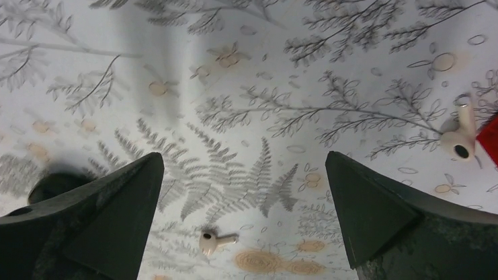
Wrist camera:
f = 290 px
Prompt: Is the gripper pointing at the cream earbud at (458,140) tightly enough, meaning within 0.04 meters?
Response: no

